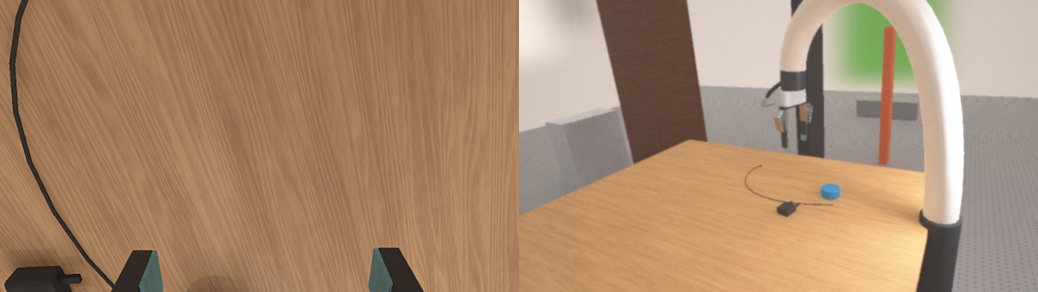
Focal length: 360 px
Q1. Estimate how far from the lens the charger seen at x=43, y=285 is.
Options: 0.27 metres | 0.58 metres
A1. 0.27 metres

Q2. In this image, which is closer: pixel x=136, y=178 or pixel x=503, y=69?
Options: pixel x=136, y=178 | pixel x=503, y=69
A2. pixel x=503, y=69

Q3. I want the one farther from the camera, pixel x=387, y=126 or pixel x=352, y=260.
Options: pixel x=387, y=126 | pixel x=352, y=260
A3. pixel x=352, y=260

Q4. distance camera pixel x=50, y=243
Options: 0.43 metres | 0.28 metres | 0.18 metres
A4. 0.28 metres

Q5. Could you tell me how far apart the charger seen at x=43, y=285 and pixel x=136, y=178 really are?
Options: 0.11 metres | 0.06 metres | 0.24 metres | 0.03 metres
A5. 0.11 metres

